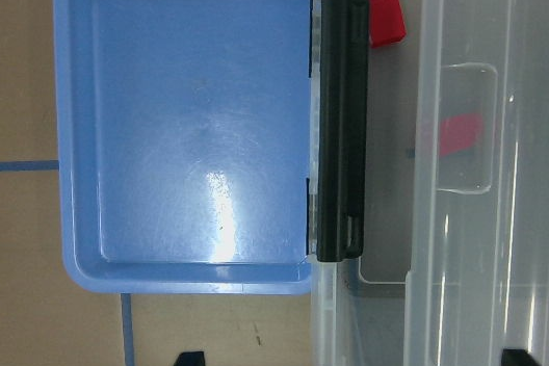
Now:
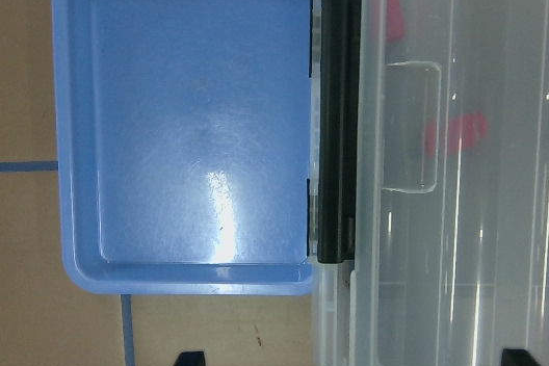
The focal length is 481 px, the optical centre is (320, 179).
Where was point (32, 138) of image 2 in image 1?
[33, 138]
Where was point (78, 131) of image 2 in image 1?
[79, 131]
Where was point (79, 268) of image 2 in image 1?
[79, 267]
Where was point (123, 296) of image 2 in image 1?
[123, 295]
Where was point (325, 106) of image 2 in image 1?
[325, 106]
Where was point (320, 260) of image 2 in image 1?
[320, 259]
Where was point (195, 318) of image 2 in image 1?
[195, 317]
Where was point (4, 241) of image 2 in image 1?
[5, 240]
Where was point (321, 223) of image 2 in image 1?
[321, 221]
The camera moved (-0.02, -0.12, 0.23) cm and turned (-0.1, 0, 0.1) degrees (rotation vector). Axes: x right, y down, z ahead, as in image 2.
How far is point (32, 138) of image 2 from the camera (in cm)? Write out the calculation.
Same point in image 1: (33, 138)
Lens distortion: small
Corrected for the turn = (33, 138) rotated by (0.1, 0, -0.1) degrees = (33, 138)
Disparity in x = 33 - 32 = 1 px, too small to triangulate
Depth: about 48.6 cm
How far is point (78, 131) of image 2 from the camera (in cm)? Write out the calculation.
Same point in image 1: (79, 131)
Lens distortion: small
Corrected for the turn = (79, 131) rotated by (0.1, 0, -0.1) degrees = (79, 131)
Disparity in x = 79 - 78 = 1 px, too small to triangulate
Depth: about 46.6 cm
